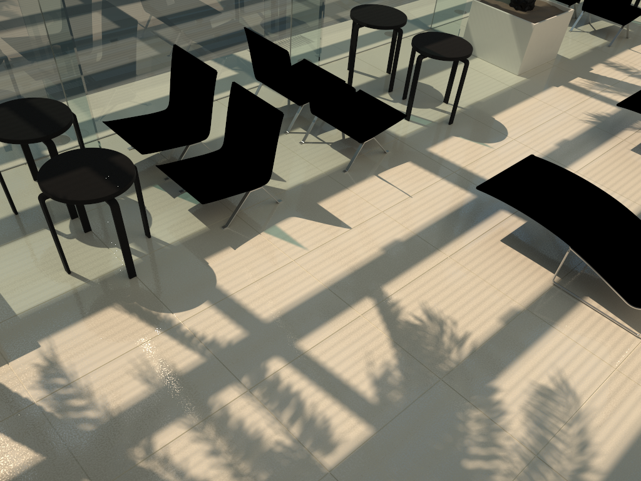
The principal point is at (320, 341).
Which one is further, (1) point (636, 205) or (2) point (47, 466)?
(1) point (636, 205)

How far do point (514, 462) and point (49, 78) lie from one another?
16.9ft

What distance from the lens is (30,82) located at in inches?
193

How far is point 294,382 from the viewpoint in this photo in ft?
12.7

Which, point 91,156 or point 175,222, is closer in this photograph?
point 91,156

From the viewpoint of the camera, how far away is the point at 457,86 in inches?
280

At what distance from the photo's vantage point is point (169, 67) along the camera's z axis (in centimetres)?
576

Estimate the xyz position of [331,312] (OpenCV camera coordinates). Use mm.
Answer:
(87, -238, 4348)

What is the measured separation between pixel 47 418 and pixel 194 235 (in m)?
2.03

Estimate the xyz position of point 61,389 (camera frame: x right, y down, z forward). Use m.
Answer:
(-1.76, 0.32, 3.69)

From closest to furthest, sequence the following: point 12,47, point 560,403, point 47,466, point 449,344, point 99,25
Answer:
point 47,466 < point 560,403 < point 449,344 < point 12,47 < point 99,25

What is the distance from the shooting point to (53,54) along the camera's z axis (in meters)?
4.90

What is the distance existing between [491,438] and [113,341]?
9.10ft

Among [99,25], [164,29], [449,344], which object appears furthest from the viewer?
[164,29]

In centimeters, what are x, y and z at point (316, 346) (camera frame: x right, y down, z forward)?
(-3, 3, 411)

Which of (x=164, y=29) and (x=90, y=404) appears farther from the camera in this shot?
(x=164, y=29)

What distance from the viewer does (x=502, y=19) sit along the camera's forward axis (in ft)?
23.8

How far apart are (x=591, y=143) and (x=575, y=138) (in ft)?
0.62

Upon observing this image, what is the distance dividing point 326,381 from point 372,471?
2.46 ft

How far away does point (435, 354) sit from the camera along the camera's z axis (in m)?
4.15

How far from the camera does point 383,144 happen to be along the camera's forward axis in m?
6.05

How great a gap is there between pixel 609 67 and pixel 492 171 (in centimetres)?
374

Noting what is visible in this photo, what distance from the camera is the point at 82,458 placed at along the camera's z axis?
3.39m
